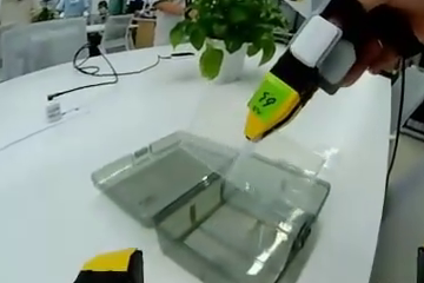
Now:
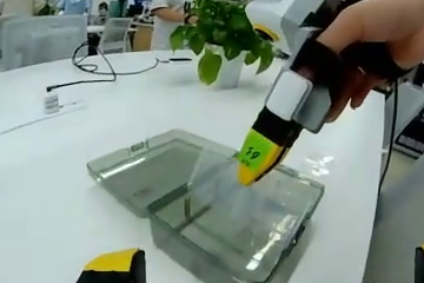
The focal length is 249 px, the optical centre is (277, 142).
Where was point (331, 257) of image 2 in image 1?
[337, 257]
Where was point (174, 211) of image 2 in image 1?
[180, 218]
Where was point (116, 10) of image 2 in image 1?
[115, 7]
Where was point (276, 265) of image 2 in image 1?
[283, 270]
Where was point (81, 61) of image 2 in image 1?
[83, 64]
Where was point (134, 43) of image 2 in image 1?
[137, 39]
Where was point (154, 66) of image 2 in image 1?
[156, 63]
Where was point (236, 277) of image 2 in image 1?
out of view
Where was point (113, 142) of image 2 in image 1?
[117, 147]
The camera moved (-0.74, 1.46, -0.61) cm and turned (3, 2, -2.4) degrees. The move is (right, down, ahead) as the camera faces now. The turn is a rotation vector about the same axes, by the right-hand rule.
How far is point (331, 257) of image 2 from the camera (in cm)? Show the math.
Match in image 1: (337, 257)
Lens distortion: too large to triangulate
Depth by eye ≈ 24.5 cm
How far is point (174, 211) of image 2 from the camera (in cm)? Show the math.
Match in image 1: (180, 218)
Lens distortion: too large to triangulate
Depth by eye ≈ 22.1 cm
